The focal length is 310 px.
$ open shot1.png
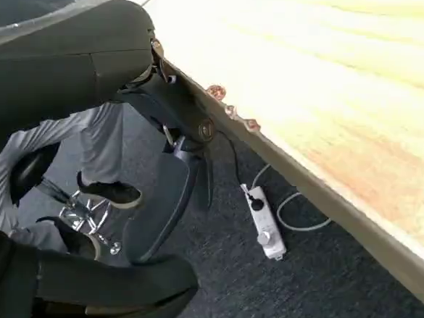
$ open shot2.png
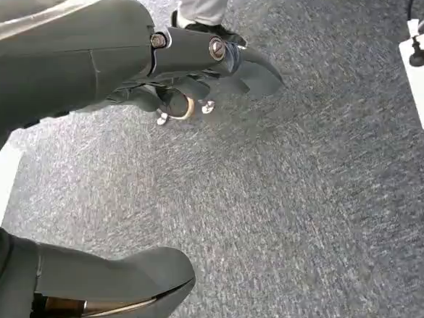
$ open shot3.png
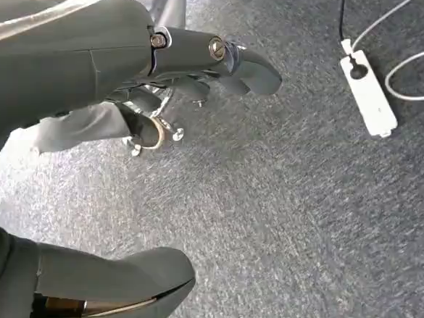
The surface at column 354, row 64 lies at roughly 0.728 metres from the camera.
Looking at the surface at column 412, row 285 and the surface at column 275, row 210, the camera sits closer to the surface at column 412, row 285.
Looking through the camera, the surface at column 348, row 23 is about 0.841 metres away.
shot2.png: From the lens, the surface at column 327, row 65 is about 0.818 metres away.
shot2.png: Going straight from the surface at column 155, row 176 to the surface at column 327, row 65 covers 0.588 metres.
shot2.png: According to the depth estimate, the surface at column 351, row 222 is 0.617 metres from the camera.
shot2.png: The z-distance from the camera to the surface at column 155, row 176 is 0.991 metres.
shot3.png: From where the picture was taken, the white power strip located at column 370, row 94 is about 0.689 metres away.
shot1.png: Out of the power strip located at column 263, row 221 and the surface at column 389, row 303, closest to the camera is the surface at column 389, row 303.
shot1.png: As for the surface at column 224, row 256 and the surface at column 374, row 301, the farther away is the surface at column 224, row 256.
